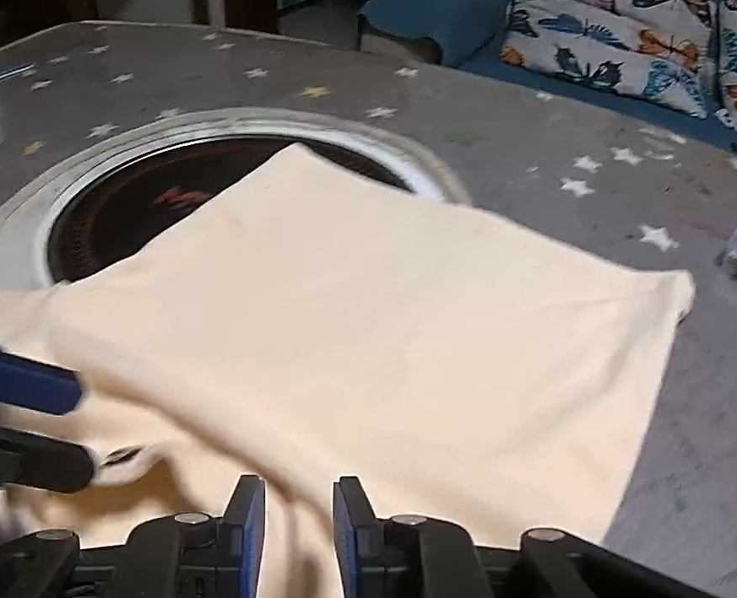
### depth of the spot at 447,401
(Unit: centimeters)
26.8cm

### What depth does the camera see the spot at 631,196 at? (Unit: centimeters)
44.0cm

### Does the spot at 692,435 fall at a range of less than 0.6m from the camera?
yes

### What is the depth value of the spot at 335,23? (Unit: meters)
3.162m

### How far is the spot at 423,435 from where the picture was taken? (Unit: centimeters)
25.3cm

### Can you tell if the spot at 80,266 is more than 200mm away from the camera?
yes

